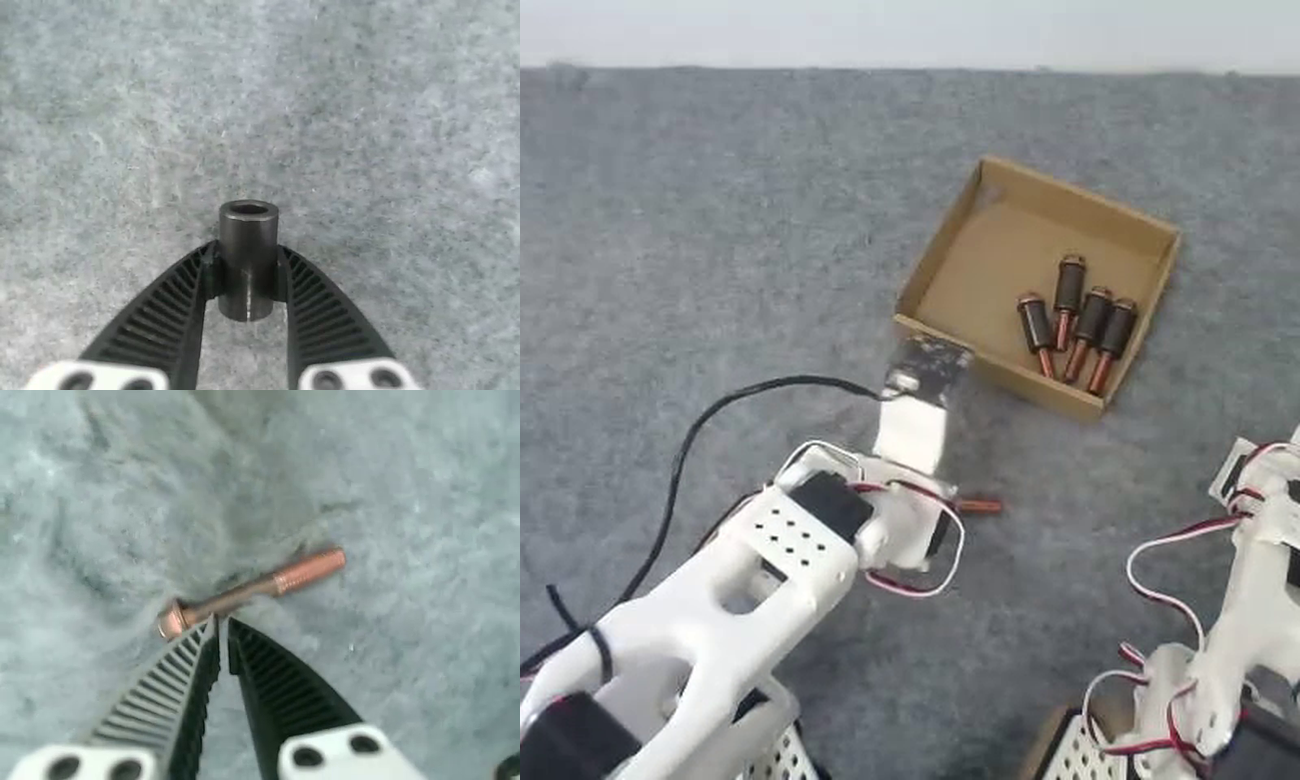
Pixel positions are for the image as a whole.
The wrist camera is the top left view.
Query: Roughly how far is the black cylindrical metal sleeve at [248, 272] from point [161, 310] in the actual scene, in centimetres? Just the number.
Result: 3.1
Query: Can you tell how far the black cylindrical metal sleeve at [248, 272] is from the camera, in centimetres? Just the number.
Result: 11.7
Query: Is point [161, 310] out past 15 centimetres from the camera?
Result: no
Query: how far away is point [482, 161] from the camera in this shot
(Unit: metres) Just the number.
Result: 0.138
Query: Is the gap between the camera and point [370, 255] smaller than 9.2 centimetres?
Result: no
